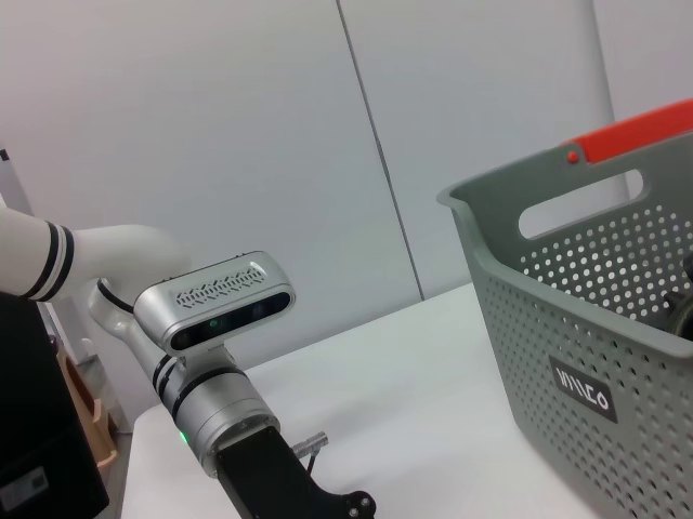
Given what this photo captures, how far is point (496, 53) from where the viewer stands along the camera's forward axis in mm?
820

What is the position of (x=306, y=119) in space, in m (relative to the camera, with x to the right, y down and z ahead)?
(-0.055, -0.173, 0.789)

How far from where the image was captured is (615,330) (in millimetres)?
287

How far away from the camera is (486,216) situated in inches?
19.81

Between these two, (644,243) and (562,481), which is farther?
(644,243)

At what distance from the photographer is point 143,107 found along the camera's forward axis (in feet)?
2.446

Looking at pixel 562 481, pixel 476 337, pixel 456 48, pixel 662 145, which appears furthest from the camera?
pixel 456 48

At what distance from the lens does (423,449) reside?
1.754 ft

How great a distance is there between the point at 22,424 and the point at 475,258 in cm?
57.9

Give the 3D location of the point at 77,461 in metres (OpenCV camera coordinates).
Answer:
(-0.332, 0.240, 0.798)

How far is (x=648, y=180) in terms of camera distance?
1.739ft

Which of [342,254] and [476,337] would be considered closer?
[476,337]

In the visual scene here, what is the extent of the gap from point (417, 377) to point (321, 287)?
0.222 metres

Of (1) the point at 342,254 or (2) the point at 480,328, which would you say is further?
(1) the point at 342,254

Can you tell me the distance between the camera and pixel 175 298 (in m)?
0.423

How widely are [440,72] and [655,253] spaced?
14.89 inches

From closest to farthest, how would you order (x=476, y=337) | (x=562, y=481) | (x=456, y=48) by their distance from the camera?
(x=562, y=481), (x=476, y=337), (x=456, y=48)

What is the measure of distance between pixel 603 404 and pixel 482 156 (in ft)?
1.813

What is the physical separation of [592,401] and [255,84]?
1.835 ft

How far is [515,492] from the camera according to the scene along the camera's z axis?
0.453 meters

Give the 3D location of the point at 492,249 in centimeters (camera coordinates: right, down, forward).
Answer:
(10.9, -1.1, 51.2)

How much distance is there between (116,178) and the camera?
755 mm

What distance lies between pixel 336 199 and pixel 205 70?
0.699 ft
